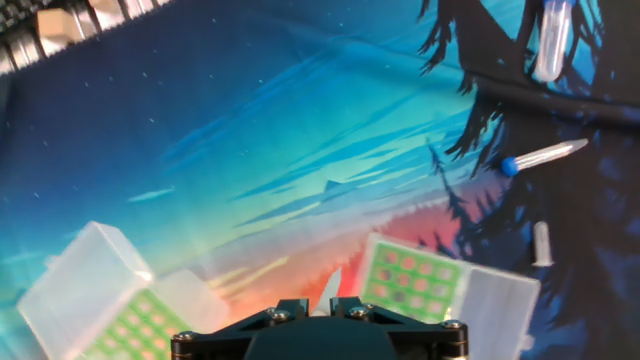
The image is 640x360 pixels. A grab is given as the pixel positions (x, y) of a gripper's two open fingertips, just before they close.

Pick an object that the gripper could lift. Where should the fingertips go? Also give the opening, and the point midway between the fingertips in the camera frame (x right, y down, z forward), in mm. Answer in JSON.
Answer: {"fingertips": [[425, 53], [429, 83]], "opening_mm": 38, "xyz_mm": [129, -147, 565]}

